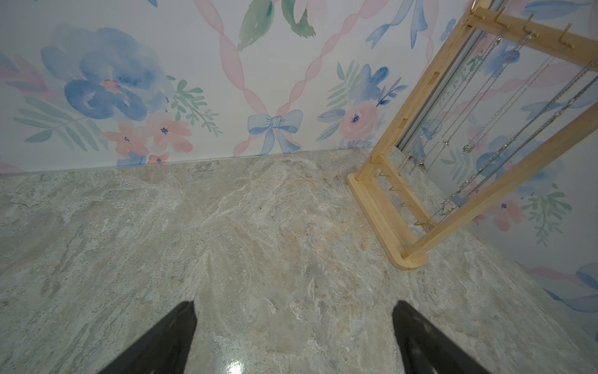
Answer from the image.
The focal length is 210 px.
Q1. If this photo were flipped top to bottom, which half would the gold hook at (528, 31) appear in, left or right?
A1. Right.

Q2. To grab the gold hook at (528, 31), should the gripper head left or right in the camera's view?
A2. Right.

